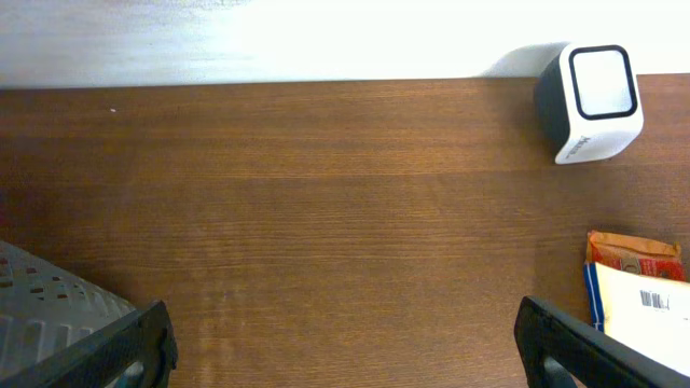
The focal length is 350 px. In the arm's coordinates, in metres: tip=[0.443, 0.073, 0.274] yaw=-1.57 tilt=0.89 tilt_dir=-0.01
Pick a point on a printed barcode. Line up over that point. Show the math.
Printed barcode: at (652, 301)
Going straight down, the gripper lands at: (341, 347)
Gap right in the image ≈ 0.303 m
Gap up in the image ≈ 0.041 m
Image right, in the arm's axes = (cos(yaw), sin(yaw)) = (cos(-1.57), sin(-1.57)) = (0.001, -1.000)
Image up, in the arm's axes = (-sin(yaw), cos(yaw)) = (1.000, 0.001)
Move = gap right · image right + gap up · image up = 0.303 · (0.001, -1.000) + 0.041 · (1.000, 0.001) = (0.041, -0.303) m
Target = tip + move = (0.443, 0.073) + (0.041, -0.303) = (0.484, -0.230) m
Length of the move = √(0.041² + (-0.303)²) = 0.306 m
Lined up already (within 0.02 m)? 0.306 ≥ 0.02, so no
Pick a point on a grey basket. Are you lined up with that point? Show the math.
Grey basket: at (56, 307)
Going straight down, the gripper lands at: (341, 347)
Gap right in the image ≈ -0.179 m
Gap up in the image ≈ 0.017 m
Image right, in the arm's axes = (cos(yaw), sin(yaw)) = (cos(-1.57), sin(-1.57)) = (0.001, -1.000)
Image up, in the arm's axes = (-sin(yaw), cos(yaw)) = (1.000, 0.001)
Move = gap right · image right + gap up · image up = -0.179 · (0.001, -1.000) + 0.017 · (1.000, 0.001) = (0.017, 0.179) m
Target = tip + move = (0.443, 0.073) + (0.017, 0.179) = (0.460, 0.252) m
Length of the move = √(0.017² + 0.179²) = 0.180 m
Lined up (within 0.02 m)? 0.180 ≥ 0.02, so no
